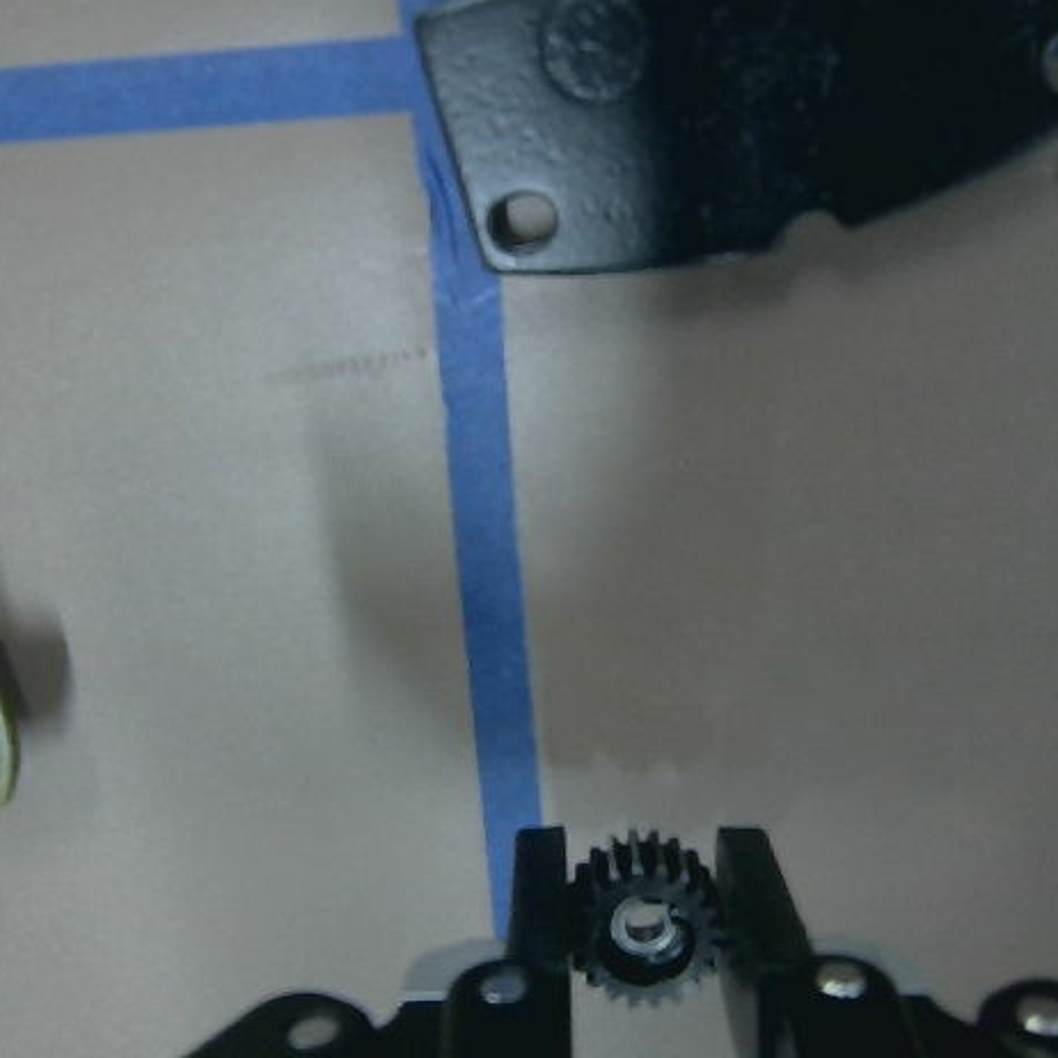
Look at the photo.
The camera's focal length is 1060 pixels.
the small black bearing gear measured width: 1.9 cm
